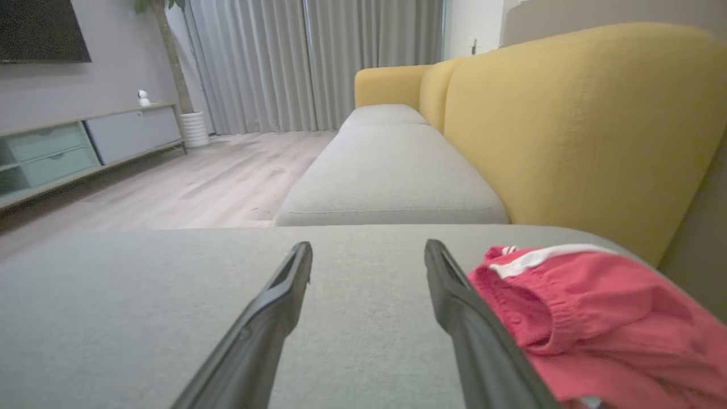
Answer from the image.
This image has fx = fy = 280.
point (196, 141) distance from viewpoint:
3083 millimeters
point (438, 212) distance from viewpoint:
615 millimeters
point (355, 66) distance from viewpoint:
3340 millimeters
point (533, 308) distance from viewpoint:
229 millimeters
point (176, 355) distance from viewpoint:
256 millimeters
